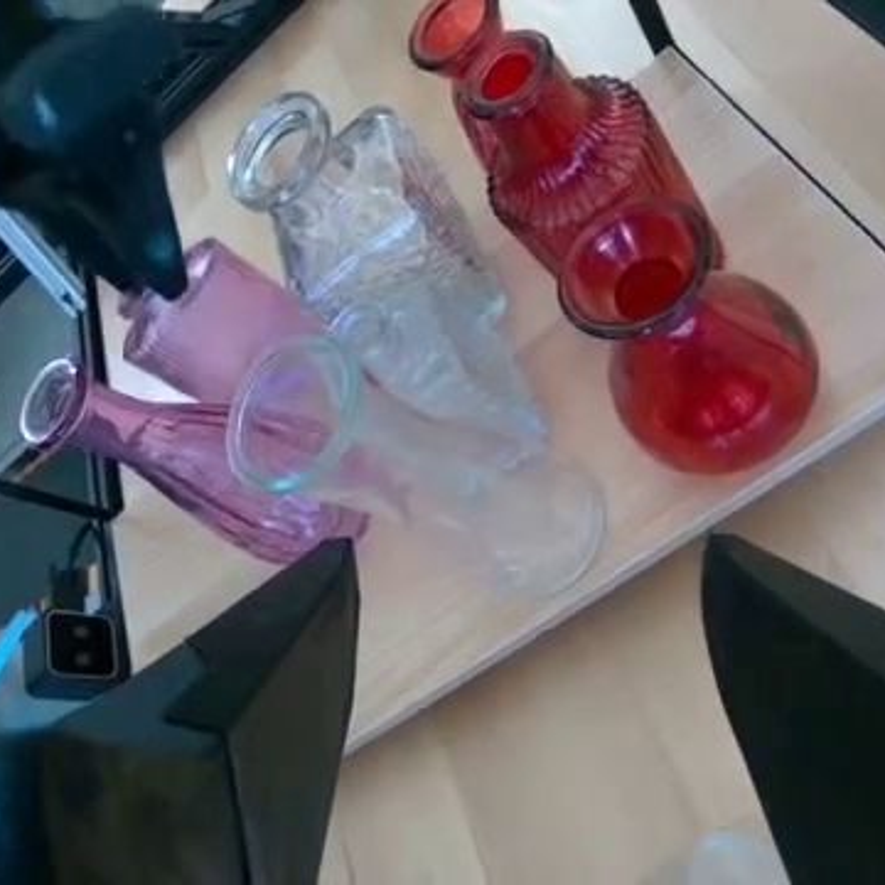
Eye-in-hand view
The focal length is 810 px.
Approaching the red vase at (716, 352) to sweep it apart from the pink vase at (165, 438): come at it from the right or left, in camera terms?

Left.

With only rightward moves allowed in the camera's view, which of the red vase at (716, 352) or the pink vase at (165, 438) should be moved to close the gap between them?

The pink vase.

